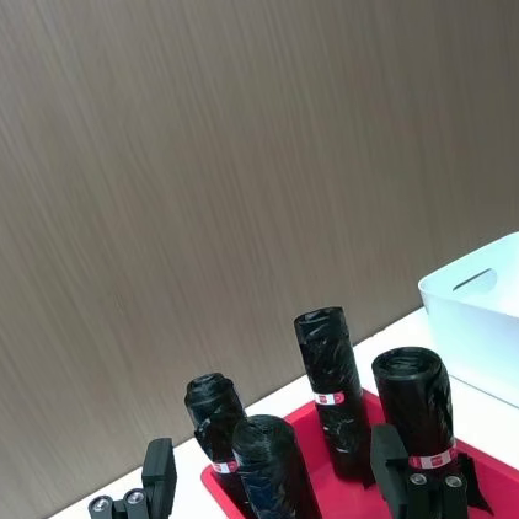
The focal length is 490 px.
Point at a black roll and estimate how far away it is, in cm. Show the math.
Pixel: (268, 455)
Edge pixels: (247, 495), (308, 475)
Apparent size = sqrt((308 - 247)^2 + (495 - 475)^2) = 64 px
Physical size: about 4.1 cm
Distance from the camera = focal length * physical size / apparent size = 490 * 4.1 / 64 = 31.4 cm
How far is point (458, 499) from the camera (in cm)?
14.7
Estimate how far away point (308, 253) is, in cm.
64.3
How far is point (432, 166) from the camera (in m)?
0.71
